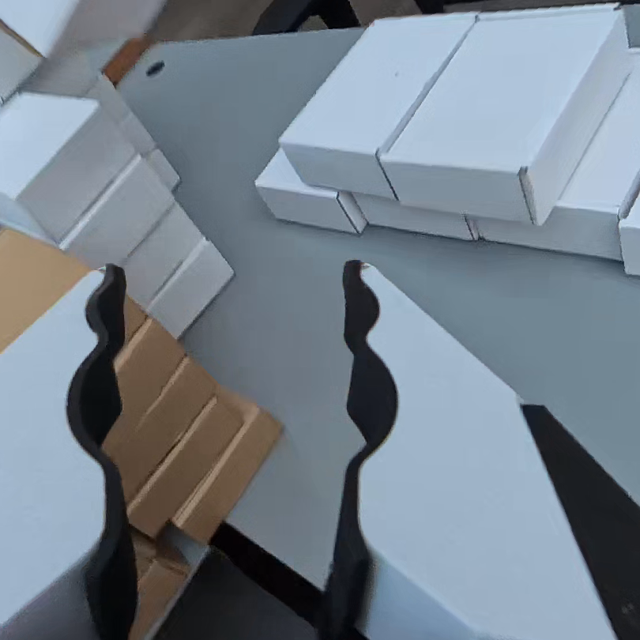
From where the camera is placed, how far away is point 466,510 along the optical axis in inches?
3.11

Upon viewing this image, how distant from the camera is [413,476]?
0.083 metres

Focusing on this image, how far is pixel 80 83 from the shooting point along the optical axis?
0.643 m

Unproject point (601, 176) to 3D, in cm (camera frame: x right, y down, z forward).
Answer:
(18.3, -9.6, 45.5)

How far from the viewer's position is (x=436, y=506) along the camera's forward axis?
79 millimetres

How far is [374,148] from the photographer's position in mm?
483

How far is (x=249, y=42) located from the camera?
918mm

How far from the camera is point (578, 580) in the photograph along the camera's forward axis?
72 mm

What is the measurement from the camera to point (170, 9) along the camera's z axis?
3.210 meters

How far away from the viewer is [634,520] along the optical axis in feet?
0.263
